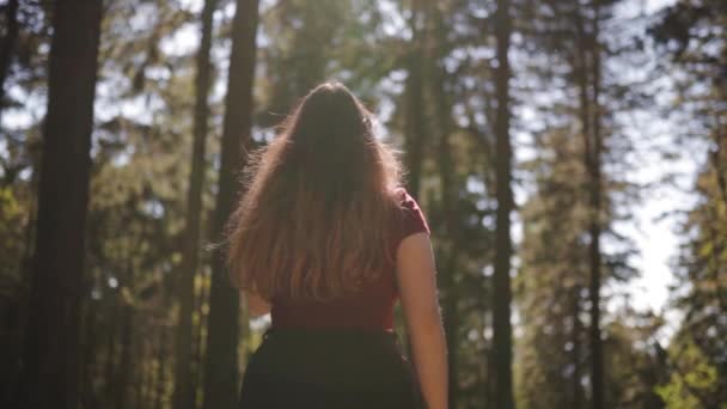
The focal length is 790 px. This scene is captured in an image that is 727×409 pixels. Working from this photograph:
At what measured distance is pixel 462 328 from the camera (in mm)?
29719

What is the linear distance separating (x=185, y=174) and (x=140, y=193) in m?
1.23

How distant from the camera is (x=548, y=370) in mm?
24234

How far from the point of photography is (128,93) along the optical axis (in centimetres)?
1589

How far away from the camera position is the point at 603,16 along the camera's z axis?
20375mm

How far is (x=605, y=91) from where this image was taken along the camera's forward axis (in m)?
20.4

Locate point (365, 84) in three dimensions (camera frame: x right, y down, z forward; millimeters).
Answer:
(50, -3317, 21906)

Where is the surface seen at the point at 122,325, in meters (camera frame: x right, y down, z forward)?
(-9.19, 4.63, 30.27)

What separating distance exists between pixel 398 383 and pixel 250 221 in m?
0.95

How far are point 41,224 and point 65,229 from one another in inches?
9.6

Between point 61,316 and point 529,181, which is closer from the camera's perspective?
point 61,316

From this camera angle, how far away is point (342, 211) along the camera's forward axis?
3.31 meters

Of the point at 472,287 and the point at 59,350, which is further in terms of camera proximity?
the point at 472,287

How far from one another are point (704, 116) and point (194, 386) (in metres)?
11.4

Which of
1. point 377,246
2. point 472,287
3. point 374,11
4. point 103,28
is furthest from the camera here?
point 472,287

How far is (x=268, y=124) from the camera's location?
1988 cm

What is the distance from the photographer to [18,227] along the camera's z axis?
22.4 meters

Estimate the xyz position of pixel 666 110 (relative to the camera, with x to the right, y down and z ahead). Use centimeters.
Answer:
(699, -217, 1831)

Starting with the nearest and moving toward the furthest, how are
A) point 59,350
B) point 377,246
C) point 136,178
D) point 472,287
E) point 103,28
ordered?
point 377,246, point 59,350, point 103,28, point 136,178, point 472,287

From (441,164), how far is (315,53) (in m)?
5.47

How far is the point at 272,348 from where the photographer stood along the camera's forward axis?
323cm

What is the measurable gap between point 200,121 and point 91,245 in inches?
367
